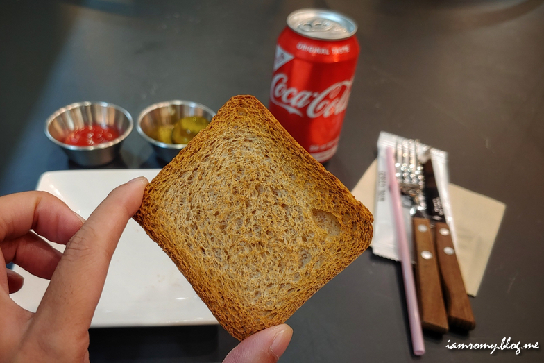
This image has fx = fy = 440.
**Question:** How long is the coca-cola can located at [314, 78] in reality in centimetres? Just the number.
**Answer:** 12.1

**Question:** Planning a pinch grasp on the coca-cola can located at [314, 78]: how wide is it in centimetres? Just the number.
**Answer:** 6.7

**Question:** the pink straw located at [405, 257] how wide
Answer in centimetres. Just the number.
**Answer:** 0.6

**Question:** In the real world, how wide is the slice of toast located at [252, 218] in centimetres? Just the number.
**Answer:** 10.4

